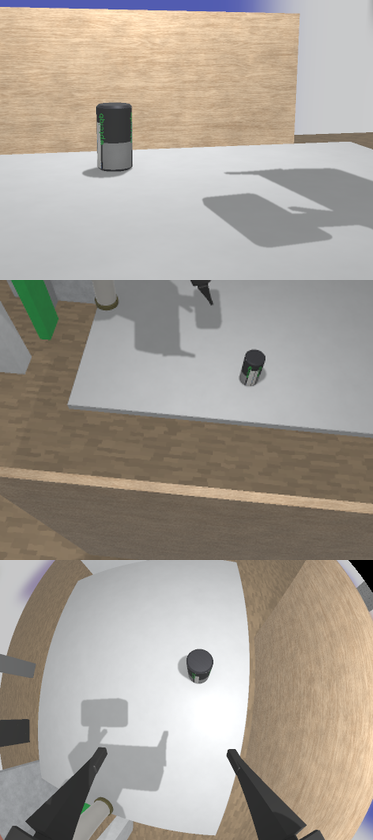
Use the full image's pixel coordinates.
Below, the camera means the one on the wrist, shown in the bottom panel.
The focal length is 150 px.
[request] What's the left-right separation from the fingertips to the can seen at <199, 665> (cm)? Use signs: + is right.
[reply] 7.5
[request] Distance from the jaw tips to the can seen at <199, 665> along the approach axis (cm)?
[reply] 26.4
